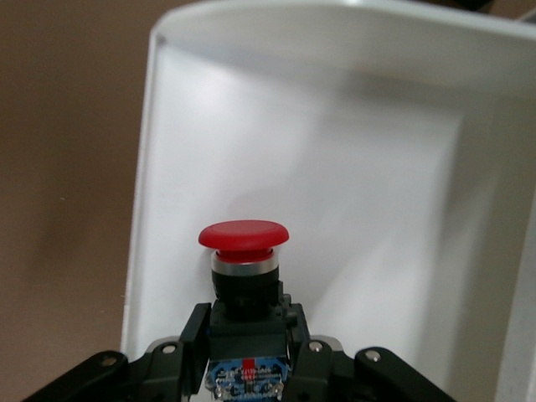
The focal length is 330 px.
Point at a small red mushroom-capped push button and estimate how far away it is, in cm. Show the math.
Location: (240, 242)
Edges: (199, 241), (285, 241)
Span in pixels = 285 - 199 = 86 px
Physical span ≈ 3.5 cm
Depth = focal length × physical span / span in pixels = 330 × 3.5 / 86 = 13.4 cm
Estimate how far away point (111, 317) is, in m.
0.312
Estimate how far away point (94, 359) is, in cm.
10.8
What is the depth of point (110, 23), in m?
0.283
